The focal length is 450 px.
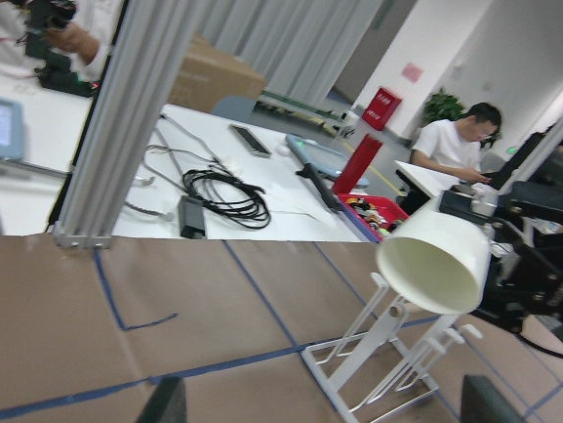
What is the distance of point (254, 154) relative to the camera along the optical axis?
102.5 centimetres

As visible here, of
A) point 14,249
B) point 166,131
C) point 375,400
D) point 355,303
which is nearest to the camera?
point 14,249

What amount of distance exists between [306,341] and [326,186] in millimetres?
520

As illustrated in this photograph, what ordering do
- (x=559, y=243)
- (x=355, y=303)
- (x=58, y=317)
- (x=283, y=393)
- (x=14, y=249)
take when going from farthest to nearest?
(x=355, y=303), (x=283, y=393), (x=14, y=249), (x=58, y=317), (x=559, y=243)

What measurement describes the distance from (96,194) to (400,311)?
350mm

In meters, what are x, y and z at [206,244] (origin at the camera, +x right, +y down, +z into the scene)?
(-0.102, 0.045, 0.614)

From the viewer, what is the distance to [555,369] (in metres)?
0.854

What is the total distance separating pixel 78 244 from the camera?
0.507 metres

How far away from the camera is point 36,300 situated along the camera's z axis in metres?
0.435

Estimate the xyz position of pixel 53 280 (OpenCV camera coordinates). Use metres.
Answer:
(-0.229, 0.070, 0.458)

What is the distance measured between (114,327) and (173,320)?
6.3 cm

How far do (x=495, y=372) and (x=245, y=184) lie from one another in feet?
1.887

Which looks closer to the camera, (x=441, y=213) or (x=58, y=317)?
(x=441, y=213)

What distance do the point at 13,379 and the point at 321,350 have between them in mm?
342

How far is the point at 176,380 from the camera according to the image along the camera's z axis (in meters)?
0.138

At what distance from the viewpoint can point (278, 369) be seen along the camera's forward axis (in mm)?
519

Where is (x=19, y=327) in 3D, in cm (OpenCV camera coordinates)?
(-23.5, 10.4, 40.9)

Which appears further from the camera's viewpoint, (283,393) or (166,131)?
(166,131)

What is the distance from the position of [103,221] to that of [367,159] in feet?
2.285

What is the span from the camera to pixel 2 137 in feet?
2.289

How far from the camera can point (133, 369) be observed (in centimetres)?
43.3

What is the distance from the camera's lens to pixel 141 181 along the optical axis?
0.804 m

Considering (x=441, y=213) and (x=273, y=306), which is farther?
(x=273, y=306)
